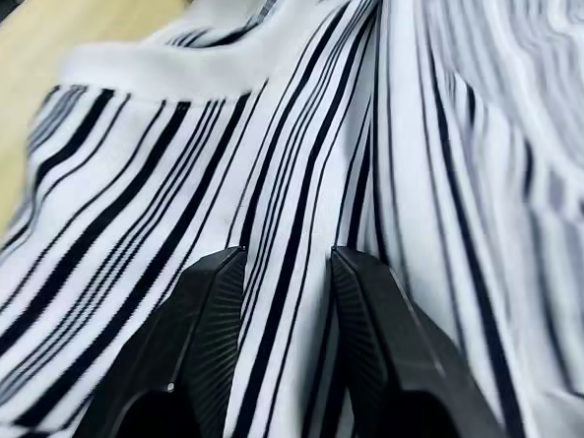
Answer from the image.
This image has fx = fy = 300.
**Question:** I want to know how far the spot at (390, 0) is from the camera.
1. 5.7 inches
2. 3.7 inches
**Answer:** 1

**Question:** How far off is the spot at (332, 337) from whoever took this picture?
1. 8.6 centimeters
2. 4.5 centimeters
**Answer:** 1

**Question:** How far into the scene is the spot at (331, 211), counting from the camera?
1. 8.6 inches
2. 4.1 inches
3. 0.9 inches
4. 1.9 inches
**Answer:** 2

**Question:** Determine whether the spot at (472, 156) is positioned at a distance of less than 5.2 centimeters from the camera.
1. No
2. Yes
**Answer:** 1

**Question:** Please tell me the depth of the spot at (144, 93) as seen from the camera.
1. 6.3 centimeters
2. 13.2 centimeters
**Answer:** 2

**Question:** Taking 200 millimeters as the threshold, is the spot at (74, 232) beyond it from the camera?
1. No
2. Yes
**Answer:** 1

